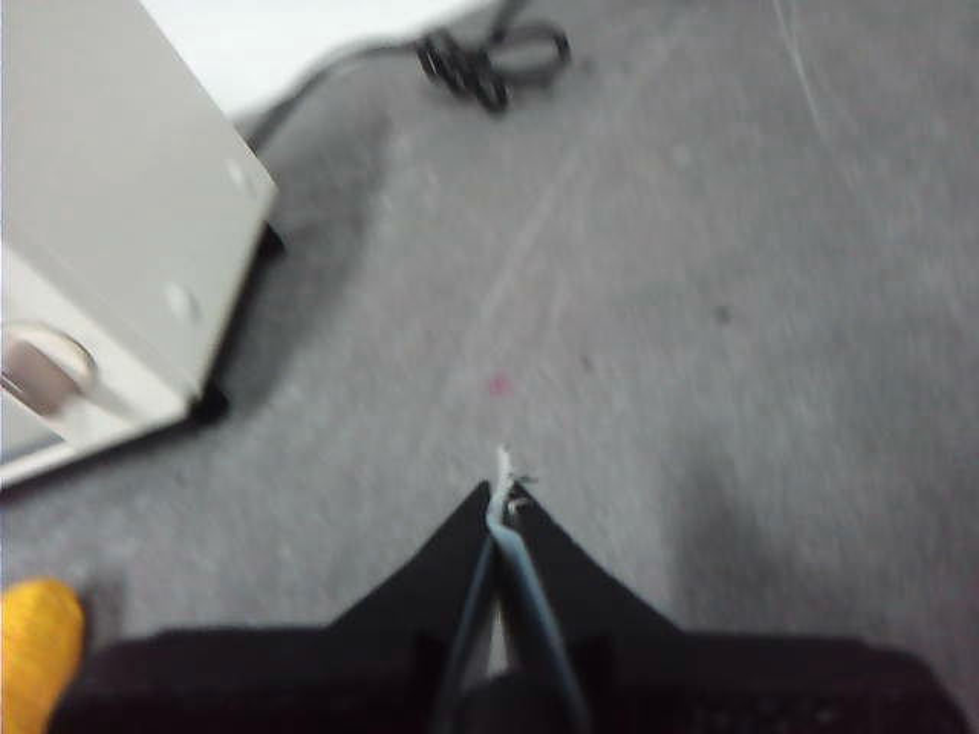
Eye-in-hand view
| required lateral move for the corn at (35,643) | left |
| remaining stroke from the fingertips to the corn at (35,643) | 0.078 metres |
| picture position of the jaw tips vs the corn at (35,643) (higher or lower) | higher |
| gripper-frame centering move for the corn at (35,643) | left 0.166 metres / down 0.109 metres |
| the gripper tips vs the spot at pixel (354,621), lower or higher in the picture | higher |
